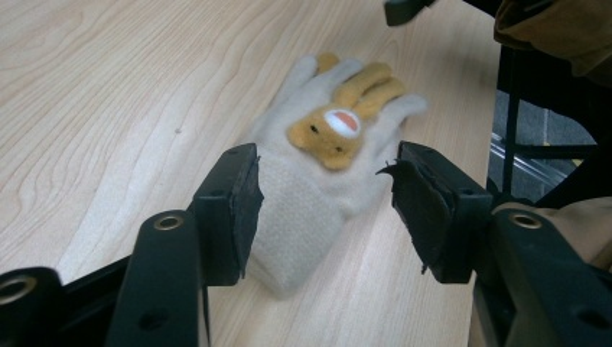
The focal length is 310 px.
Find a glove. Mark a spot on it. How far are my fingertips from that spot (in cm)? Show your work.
Where the fingertips would meet: at (334, 179), depth ≈ 11.2 cm
Glove: at (315, 195), depth ≈ 17.6 cm
Ahead = object depth - fingertip depth = 17.6 - 11.2 = 6.4 cm
Right of the fingertips ≈ -0.5 cm
Down from the fingertips ≈ 1.0 cm
Distance = √(ahead² + right² + down²) = √(6.4² + (-0.5)² + 1.0²) = 6.5 cm
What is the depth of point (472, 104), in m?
0.303
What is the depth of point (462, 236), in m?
0.076
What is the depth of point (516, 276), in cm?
5.9
